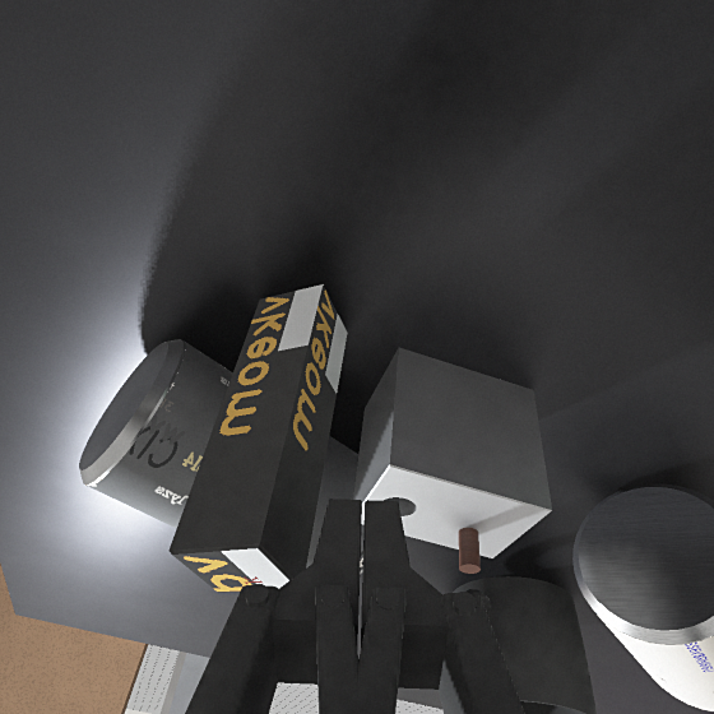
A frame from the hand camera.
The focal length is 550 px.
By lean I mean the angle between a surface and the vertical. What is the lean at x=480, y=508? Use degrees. 90°
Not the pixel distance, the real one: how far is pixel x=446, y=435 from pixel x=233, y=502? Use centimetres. 8.7 cm
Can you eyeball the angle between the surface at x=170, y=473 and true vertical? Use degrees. 57°
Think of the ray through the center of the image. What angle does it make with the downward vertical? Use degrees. 46°
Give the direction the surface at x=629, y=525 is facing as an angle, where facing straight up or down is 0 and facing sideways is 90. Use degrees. 90°
